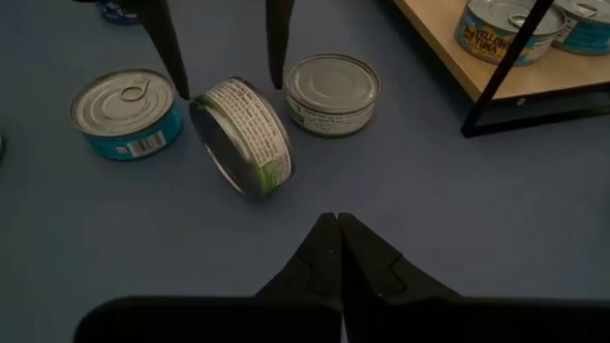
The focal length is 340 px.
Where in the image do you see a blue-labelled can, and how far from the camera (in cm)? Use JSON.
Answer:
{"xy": [126, 113], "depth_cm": 27.7}

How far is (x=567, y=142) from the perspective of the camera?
1.038 ft

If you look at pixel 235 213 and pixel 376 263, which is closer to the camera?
pixel 376 263

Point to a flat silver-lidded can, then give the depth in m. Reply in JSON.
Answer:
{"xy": [332, 91], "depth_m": 0.299}

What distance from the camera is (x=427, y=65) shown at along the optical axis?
0.379 metres

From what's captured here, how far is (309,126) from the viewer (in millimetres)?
302

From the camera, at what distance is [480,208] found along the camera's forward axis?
0.269 meters

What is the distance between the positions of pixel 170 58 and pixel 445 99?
10.53 inches

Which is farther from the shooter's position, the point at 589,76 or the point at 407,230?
the point at 589,76

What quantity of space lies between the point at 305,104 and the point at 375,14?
0.767ft

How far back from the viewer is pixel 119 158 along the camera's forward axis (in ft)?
0.912

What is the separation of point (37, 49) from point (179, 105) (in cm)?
20.3

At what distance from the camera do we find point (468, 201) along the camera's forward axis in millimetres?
272

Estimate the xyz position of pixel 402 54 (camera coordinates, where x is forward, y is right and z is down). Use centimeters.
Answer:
(39.1, 11.4, -13.7)

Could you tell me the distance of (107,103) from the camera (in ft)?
0.929

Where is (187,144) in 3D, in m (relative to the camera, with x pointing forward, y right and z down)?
(0.298, -0.105, -0.024)

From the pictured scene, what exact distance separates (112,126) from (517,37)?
0.313m

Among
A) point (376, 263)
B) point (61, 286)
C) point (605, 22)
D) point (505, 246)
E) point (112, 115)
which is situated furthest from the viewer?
point (605, 22)

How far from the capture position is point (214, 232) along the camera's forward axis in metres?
0.248
